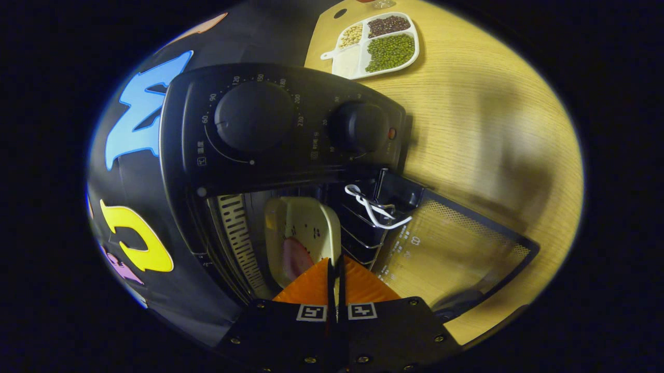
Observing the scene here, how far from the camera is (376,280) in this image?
0.315ft

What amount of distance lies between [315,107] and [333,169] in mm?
45

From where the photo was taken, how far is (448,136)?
110 millimetres

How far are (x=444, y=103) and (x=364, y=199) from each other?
0.401ft

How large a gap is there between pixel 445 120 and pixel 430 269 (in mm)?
162

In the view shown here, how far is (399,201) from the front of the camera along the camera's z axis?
120 millimetres

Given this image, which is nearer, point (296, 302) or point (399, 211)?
point (296, 302)

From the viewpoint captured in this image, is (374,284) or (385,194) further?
(385,194)

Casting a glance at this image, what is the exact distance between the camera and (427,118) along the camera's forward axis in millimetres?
122

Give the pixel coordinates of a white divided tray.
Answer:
[374, 44]

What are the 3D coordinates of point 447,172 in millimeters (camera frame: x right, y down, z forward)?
(99, -17, 119)

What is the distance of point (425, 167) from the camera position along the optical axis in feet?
0.448

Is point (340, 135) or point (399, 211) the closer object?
point (340, 135)

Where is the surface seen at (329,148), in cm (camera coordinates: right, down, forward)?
(-0.3, -2.8, 9.5)

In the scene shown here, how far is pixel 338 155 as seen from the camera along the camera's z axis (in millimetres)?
101

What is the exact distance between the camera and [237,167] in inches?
2.73

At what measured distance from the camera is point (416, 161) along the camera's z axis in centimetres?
14.4

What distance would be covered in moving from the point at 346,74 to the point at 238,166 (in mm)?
203
